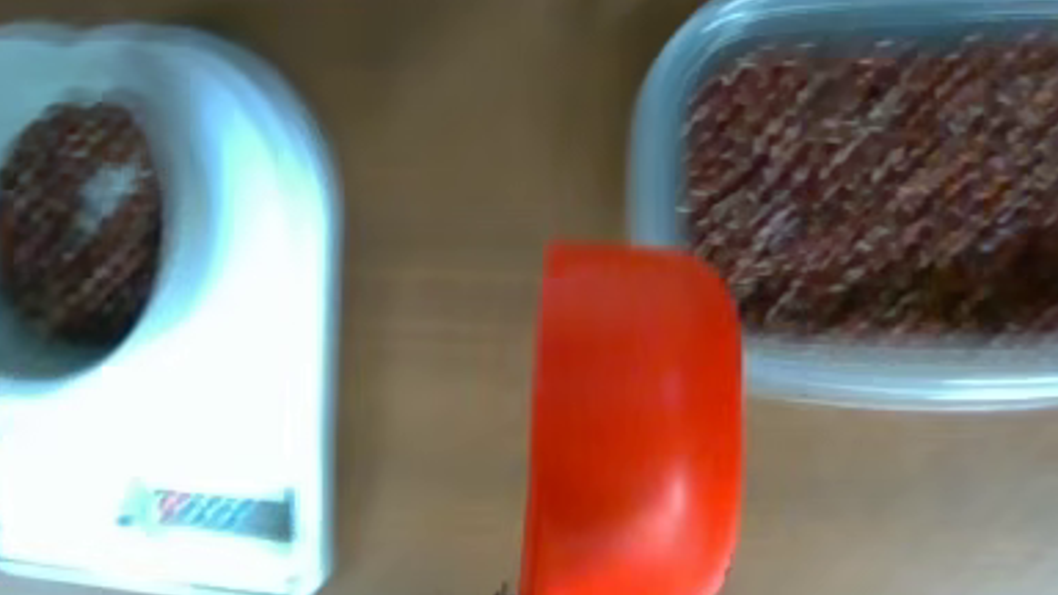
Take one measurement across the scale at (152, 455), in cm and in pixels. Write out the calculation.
Physical span ≈ 22.6 cm
Opposite edges: (91, 582), (109, 28)
Span in pixels = √((109 − 91)² + (582 − 28)²) = 554 px
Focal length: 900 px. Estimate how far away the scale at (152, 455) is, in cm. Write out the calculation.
Distance from the camera = focal length × physical span ÷ span in pixels = 900 × 22.6 ÷ 554 = 36.7 cm
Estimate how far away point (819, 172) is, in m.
0.276
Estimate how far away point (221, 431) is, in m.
0.351
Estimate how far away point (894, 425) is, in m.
0.319
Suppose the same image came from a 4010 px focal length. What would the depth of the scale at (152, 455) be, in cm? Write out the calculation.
Distance from the camera = focal length × physical span ÷ span in pixels = 4010 × 22.6 ÷ 554 = 163.6 cm
